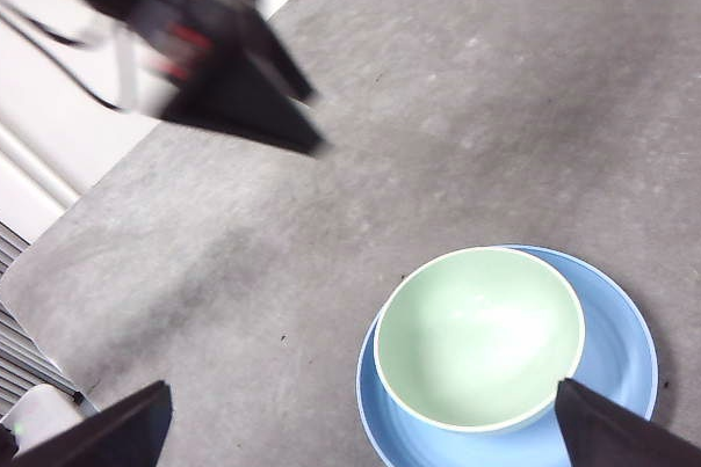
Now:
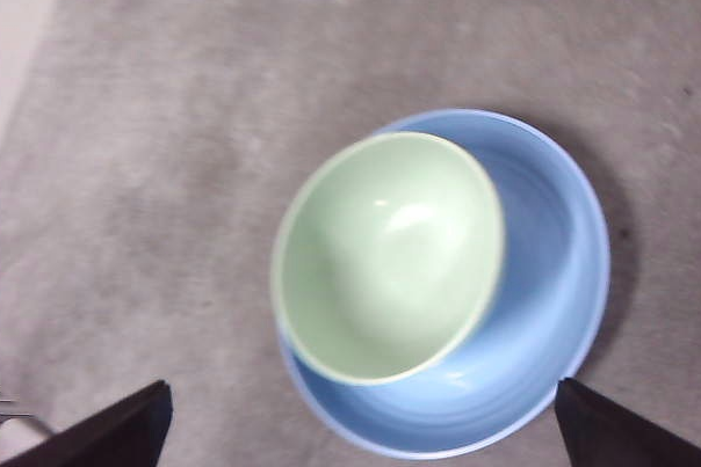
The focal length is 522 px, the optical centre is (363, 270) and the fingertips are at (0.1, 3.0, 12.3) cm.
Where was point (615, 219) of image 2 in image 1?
[661, 371]
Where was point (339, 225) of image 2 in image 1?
[432, 306]
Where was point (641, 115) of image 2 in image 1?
[695, 300]
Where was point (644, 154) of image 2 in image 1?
[692, 330]
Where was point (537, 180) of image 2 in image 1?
[605, 322]
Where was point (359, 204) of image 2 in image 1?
[453, 295]
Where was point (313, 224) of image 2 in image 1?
[413, 297]
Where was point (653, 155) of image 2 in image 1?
[699, 333]
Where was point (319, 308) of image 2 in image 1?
[400, 362]
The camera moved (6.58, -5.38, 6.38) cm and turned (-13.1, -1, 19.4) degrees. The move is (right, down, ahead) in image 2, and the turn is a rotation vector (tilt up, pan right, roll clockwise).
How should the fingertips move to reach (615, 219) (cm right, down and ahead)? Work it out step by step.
Match in image 1: (661, 371)
Lens distortion: small
Without the rotation = (661, 371) rotated by (13.1, 1, -19.4) degrees = (671, 146)
Shift in y = 146 − 219 = -73 px
Pixels from centre = 146 − 270 = -124 px
Depth = (focal length × move down − pixels from centre × move ahead) ÷ shift = (522 × (-5.38) − (-124) × 6.38) ÷ (-73) = (-2808.36 − (-791.12)) ÷ (-73) = -2017.24 ÷ (-73) = 27.6 cm
Right of the camera = (x − centre x) × depth ÷ focal length = (615 − 363) × 27.6 ÷ 522 = 13.3 cm
Down from the camera = (y − centre y) × depth ÷ focal length = (219 − 270) × 27.6 ÷ 522 = -2.7 cm
From the fingertips = (right, down, depth) − fingertips = (13.3, -2.7, 27.6) − (0.1, 3.0, 12.3) = (13.2, -5.7, 15.3) cm
Would closing now pinch that exact spot? no
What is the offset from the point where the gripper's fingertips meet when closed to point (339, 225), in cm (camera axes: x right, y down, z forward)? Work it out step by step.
Match in image 1: (432, 306)
Lens distortion: small
Without the rotation = (432, 306) rotated by (13.1, 1, -19.4) degrees = (430, 161)
Shift in x = 430 − 339 = 91 px
Pixels from centre = 430 − 363 = 67 px
Depth = (focal length × move right − pixels from centre × move ahead) ÷ shift = (522 × 6.58 − 67 × 6.38) ÷ 91 = (3434.76 − 427.46) ÷ 91 = 3007.3 ÷ 91 = 33.0 cm
Right of the camera = (x − centre x) × depth ÷ focal length = (339 − 363) × 33.0 ÷ 522 = -1.5 cm
Down from the camera = (y − centre y) × depth ÷ focal length = (225 − 270) × 33.0 ÷ 522 = -2.8 cm
From the fingertips = (right, down, depth) − fingertips = (-1.5, -2.8, 33.0) − (0.1, 3.0, 12.3) = (-1.6, -5.8, 20.7) cm
Would closing now pinch that exact spot? no
